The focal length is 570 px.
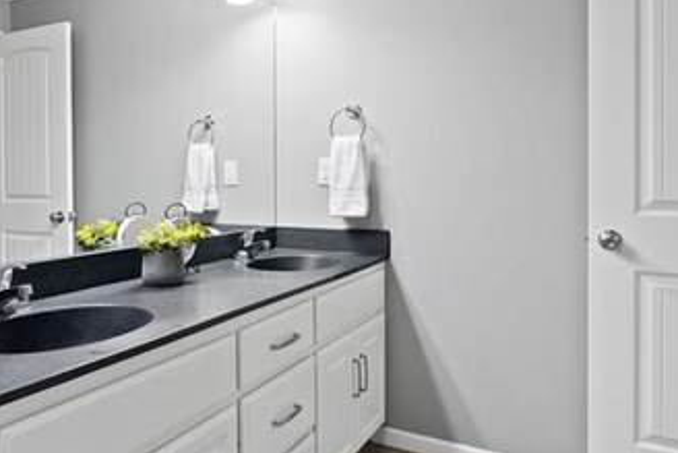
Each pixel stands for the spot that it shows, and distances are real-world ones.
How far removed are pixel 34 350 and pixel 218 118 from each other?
1.21 meters

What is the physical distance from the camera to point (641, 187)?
1.94 meters

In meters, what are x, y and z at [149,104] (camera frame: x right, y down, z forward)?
(-0.69, -0.44, 1.93)

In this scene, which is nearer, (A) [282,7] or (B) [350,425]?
(B) [350,425]

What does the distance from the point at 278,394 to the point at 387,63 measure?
1.38 meters

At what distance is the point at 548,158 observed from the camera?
7.00 ft

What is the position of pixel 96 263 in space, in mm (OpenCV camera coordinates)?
(-745, 113, 1644)

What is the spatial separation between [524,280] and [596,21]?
921 millimetres

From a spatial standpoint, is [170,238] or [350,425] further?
[350,425]

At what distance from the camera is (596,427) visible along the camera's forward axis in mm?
2062

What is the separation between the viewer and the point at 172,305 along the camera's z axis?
4.68 feet

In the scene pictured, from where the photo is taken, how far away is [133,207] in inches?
72.6

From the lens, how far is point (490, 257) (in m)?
2.25

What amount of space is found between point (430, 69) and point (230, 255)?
3.60 ft

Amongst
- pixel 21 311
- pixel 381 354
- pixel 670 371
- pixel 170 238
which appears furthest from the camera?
pixel 381 354

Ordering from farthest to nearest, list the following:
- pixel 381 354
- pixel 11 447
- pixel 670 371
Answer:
pixel 381 354
pixel 670 371
pixel 11 447

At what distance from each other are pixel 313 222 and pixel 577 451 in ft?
4.19

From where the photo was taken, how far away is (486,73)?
218cm

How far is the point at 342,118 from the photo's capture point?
241 cm

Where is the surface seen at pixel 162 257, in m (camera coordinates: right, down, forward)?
(-0.54, 0.09, 1.66)

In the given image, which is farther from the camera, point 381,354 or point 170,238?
point 381,354

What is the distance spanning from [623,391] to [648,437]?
151mm

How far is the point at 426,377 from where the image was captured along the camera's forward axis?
94.2 inches
